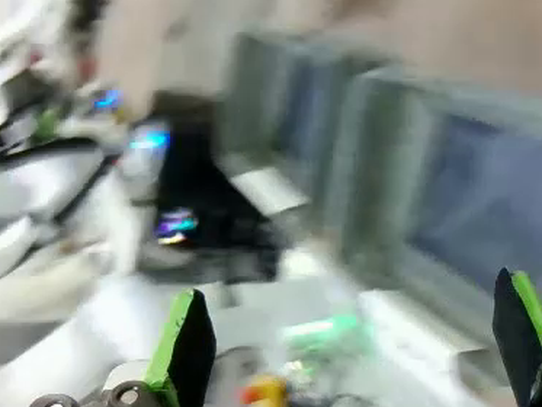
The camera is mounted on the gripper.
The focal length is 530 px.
> How far is point (477, 301) from where the picture was taken? Answer in centimetres.
Around 49.9 cm
> Can you measure point (477, 301) to point (144, 44)? Answer in centimetres.
Around 168.4 cm
> Need depth of point (144, 44) from the camera. Answer in centimetres.
Around 187.8 cm
> Guess how far point (443, 87) is from the lens. Answer in centimetres.
Around 44.4 cm
> For this image, determine the depth of point (250, 305). Answer in centimetres.
Around 91.0 cm
